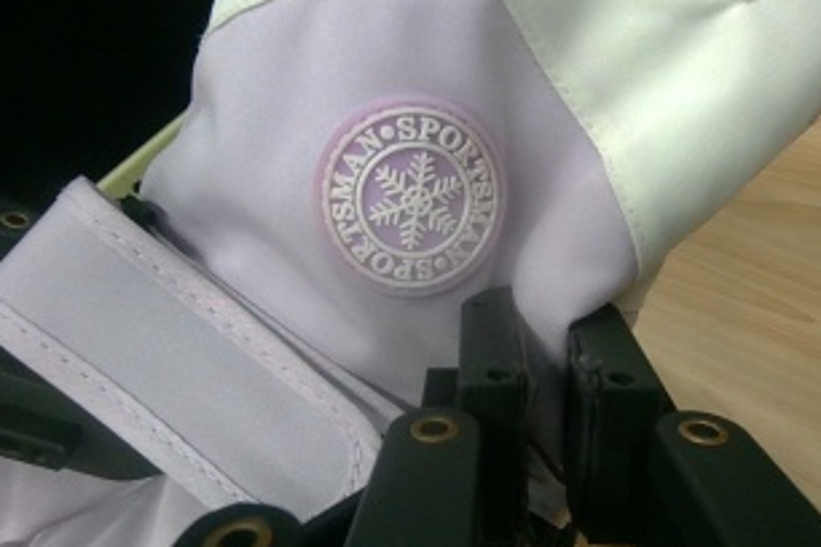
Using depth, how far is the paler panel seen at [690, 116] from the round rubber badge seen at [409, 197]? Measure in cm. Return JSON.
=> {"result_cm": 4.1}
Would a ruler show the round rubber badge seen at [409, 197] as wider than 6 cm? Return JSON.
=> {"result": false}
What is the distance between the camera and the paler panel seen at [690, 116]? Measure in cm. Return JSON.
=> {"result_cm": 8.1}
